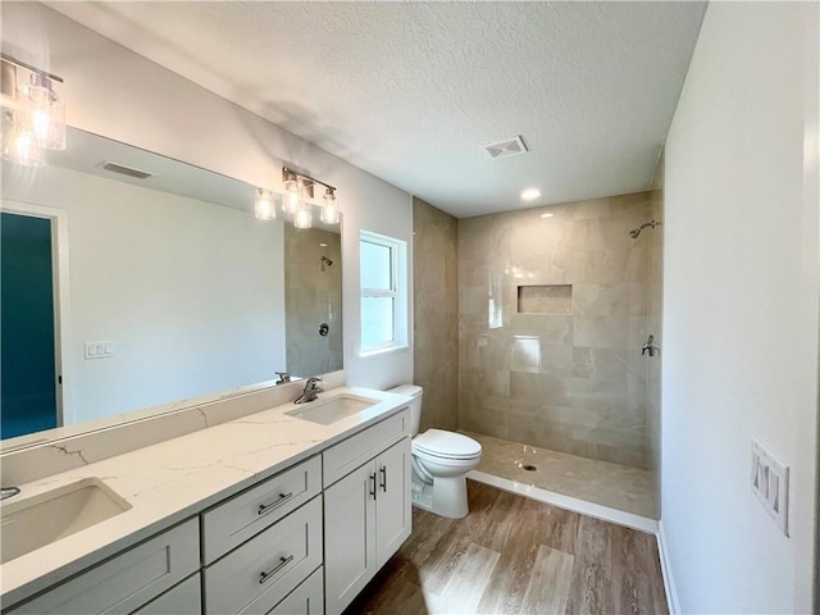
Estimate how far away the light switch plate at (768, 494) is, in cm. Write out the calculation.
Edges: (754, 440), (787, 536)
Physical size ≈ 17.6 cm
Size in the image = √((787 - 754)² + (536 - 440)²) = 102 px
Focal length ≈ 330 px
Depth = focal length × physical size / size in the image = 330 × 17.6 / 102 = 56.9 cm
